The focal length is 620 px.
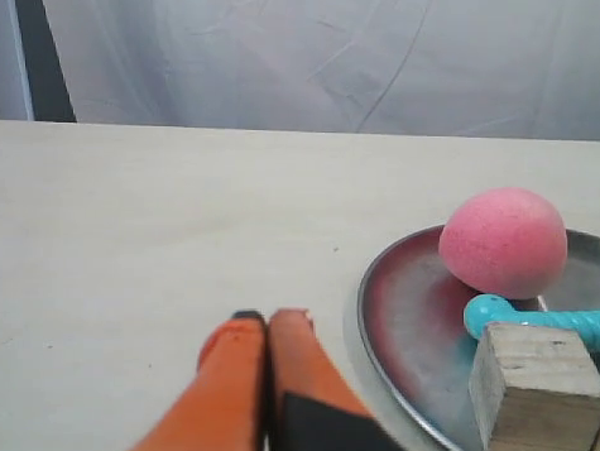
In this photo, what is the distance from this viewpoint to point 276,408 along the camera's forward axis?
0.317 ft

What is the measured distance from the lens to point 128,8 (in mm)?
778

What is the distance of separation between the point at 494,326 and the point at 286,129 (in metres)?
0.557

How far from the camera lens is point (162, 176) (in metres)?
0.590

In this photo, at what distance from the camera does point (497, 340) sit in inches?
13.61

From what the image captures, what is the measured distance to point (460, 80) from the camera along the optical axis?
835 mm

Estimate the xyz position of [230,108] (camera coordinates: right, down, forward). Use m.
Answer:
(-0.096, -0.162, 0.845)

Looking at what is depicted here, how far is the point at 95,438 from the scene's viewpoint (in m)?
0.331

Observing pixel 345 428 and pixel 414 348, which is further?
pixel 414 348

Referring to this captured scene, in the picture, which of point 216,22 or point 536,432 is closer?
point 536,432

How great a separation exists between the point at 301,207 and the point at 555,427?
28.3cm

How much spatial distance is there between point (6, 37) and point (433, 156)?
0.688 m

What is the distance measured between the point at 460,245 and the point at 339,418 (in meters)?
0.377

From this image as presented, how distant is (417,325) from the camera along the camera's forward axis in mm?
426

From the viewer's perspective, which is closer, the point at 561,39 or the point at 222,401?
the point at 222,401

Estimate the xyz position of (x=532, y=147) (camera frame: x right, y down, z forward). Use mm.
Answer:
(256, -87, 703)

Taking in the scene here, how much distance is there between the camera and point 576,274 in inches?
19.18

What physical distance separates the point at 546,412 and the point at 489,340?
44 millimetres

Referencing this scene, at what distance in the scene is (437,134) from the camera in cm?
88.3

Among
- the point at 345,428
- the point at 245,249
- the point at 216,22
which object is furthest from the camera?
the point at 216,22

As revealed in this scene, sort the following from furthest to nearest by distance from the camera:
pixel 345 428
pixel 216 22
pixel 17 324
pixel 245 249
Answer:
pixel 216 22 > pixel 245 249 > pixel 17 324 > pixel 345 428

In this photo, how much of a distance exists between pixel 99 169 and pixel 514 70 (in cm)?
54.9

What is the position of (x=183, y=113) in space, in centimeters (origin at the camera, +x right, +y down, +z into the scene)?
(-16.2, -15.7, 85.5)
